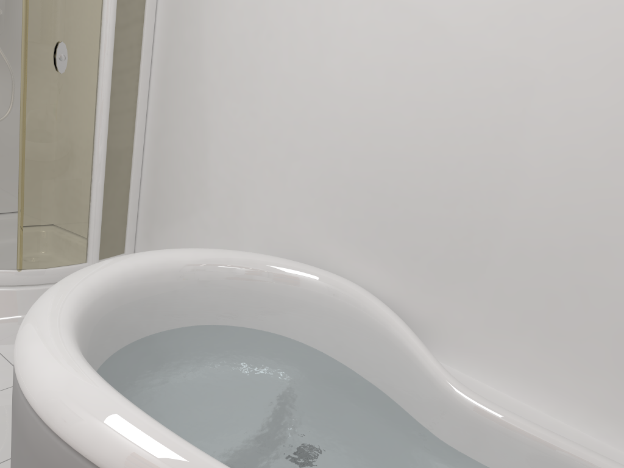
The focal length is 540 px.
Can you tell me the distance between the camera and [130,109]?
2219mm

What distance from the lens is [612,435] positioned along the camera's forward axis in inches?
53.6

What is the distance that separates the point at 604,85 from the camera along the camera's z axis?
127cm

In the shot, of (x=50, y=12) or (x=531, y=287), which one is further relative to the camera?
(x=50, y=12)

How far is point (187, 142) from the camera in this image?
85.5 inches

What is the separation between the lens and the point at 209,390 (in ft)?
4.48

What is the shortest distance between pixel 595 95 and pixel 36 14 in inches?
68.9

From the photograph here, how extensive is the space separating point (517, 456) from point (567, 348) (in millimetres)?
324

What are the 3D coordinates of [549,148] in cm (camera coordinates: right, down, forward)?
(60, -22, 136)

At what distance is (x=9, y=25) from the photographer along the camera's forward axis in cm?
255

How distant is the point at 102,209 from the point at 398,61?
4.43 feet

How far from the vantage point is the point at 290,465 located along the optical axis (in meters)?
1.16

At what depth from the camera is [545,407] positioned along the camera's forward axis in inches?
57.2

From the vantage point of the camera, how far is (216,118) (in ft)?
6.76

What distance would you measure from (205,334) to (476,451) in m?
0.82

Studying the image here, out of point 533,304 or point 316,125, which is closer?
point 533,304

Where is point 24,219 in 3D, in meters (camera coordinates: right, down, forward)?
(-1.08, -0.06, 2.04)

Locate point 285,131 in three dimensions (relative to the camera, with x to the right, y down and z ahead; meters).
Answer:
(-0.09, -0.35, 1.86)

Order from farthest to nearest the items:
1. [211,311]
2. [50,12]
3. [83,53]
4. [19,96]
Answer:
[19,96]
[83,53]
[50,12]
[211,311]

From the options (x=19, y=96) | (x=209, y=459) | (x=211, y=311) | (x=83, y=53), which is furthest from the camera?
(x=19, y=96)

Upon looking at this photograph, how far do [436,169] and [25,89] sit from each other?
1.43m

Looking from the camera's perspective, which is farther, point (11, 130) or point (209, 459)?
point (11, 130)

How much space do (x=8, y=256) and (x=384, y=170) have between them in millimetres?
1989
